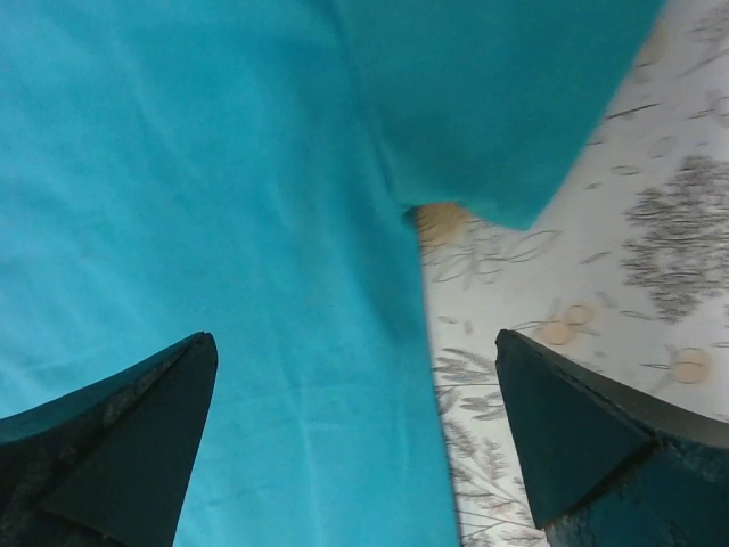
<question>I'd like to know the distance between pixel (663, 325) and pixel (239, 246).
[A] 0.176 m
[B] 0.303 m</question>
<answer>A</answer>
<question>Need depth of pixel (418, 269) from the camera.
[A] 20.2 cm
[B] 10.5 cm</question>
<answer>A</answer>
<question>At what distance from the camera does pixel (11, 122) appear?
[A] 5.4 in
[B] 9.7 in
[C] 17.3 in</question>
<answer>B</answer>
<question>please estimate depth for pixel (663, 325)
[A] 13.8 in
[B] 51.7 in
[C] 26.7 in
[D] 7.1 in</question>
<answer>D</answer>
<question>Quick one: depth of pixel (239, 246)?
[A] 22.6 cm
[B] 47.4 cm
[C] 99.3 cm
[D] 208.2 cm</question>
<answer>A</answer>
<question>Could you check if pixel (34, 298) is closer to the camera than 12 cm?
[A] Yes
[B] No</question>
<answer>B</answer>
